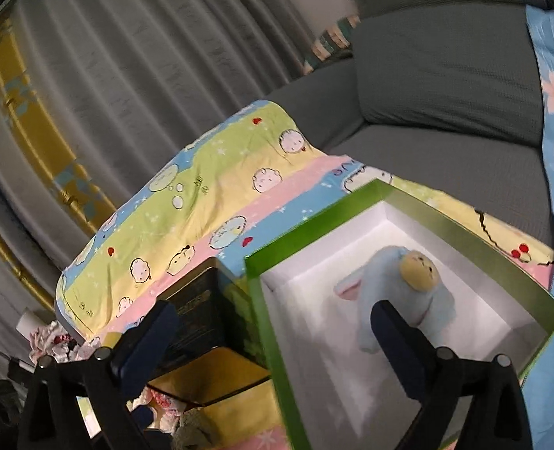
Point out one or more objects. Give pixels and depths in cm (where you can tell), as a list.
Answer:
- black-and-gold tin (205, 319): 21.4 cm
- small grey-green plush (193, 436)
- grey sofa (450, 57)
- green-walled box (314, 221): 29.4 cm

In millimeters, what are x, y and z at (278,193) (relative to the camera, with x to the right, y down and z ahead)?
(4, -72, 552)

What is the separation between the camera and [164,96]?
0.876 meters

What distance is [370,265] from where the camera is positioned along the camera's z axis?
0.545 feet

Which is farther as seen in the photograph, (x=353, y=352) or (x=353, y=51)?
(x=353, y=51)

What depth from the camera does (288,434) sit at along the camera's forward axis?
0.107 metres

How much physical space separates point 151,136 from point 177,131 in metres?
0.121

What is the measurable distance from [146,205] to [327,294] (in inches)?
21.98

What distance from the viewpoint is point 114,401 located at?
0.135ft

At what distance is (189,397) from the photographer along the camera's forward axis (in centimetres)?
21.2

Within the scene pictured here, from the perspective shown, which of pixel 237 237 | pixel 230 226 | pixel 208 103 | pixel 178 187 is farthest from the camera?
pixel 208 103

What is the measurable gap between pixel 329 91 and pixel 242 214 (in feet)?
1.600

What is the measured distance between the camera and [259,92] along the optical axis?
102.8 cm

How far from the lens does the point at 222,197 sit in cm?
60.7

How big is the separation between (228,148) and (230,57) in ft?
2.243

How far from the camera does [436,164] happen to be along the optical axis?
0.371 metres

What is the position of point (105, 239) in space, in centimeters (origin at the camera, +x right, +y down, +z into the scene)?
(-52.0, 3.8, 58.8)

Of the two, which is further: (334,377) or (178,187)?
(178,187)
